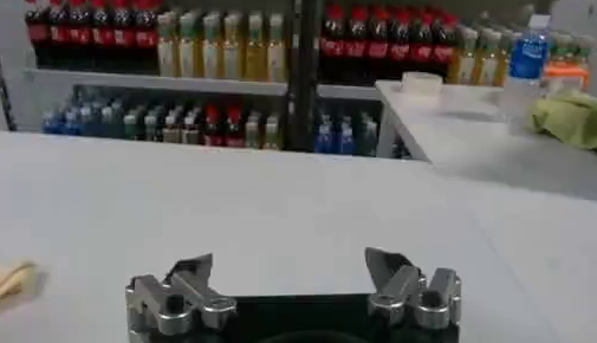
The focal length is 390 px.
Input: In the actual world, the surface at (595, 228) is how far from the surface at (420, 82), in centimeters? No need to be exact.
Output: 62 centimeters
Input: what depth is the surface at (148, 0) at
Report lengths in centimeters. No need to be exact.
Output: 125 centimeters
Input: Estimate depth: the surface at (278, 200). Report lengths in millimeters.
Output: 461 millimeters
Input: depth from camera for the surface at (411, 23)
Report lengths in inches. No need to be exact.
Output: 50 inches
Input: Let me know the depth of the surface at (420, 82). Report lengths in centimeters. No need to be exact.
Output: 101 centimeters
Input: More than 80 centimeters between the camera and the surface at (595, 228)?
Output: no
